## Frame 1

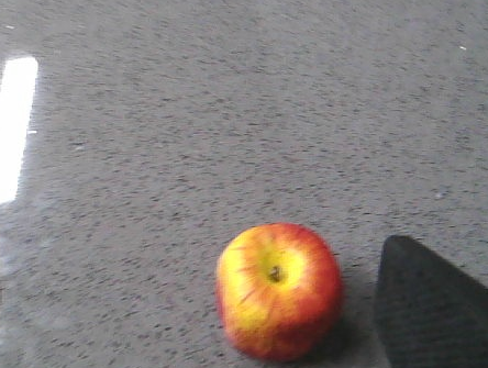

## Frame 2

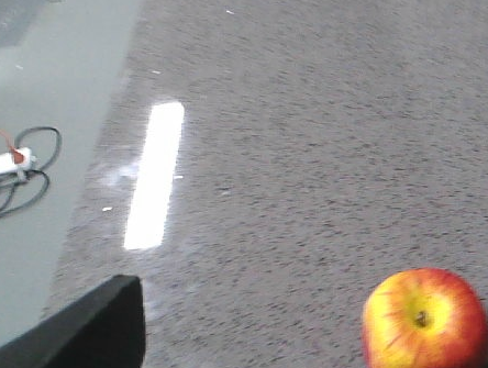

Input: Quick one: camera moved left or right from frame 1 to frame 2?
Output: Left.
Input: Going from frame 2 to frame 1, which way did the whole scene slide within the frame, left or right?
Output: Left.
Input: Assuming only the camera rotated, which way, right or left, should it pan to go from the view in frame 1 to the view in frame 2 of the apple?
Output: Left.
